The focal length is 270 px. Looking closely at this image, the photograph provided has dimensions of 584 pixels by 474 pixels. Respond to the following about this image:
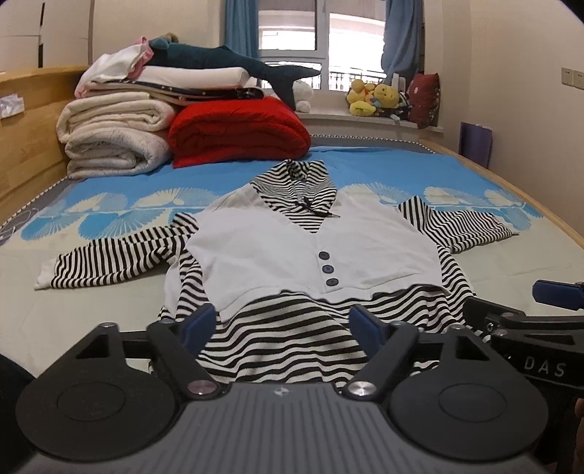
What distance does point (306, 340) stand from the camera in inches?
12.84

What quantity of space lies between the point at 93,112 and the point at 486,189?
1710mm

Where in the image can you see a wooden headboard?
[29, 145]

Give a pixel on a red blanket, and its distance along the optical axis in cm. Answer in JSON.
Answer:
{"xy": [237, 131], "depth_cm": 98.3}

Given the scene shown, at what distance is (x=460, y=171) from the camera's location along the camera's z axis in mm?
1031

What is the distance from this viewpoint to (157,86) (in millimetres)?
924

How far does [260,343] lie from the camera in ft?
1.042

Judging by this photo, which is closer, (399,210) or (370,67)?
(399,210)

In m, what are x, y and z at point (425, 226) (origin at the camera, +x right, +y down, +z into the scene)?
(0.333, -0.043, 0.587)

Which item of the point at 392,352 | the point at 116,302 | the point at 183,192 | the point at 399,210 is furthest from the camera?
the point at 183,192

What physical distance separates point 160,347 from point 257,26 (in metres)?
2.378

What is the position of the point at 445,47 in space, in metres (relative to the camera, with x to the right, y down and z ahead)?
(1.024, -1.258, 1.156)

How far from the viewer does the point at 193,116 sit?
3.030 ft

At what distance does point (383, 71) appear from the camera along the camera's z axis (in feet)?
5.756

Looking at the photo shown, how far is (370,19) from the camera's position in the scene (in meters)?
1.745

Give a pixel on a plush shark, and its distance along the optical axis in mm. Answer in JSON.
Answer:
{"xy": [233, 61], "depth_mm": 1020}

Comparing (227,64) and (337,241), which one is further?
(227,64)

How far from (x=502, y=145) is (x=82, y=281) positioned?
6.300 ft

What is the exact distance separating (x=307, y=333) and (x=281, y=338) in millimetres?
34

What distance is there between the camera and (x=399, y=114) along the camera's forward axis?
152.1cm
